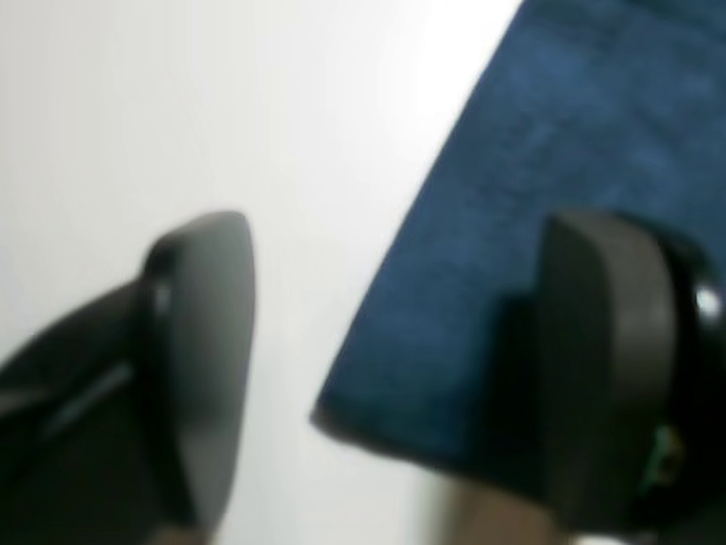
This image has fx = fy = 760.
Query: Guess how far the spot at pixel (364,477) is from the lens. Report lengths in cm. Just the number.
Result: 11.6
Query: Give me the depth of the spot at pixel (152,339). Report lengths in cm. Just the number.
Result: 8.0
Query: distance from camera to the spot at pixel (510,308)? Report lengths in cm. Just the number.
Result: 12.0
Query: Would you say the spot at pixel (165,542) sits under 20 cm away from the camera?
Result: yes
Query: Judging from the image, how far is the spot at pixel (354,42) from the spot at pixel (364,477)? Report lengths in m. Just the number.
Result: 0.074
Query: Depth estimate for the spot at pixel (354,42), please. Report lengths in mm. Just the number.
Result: 135
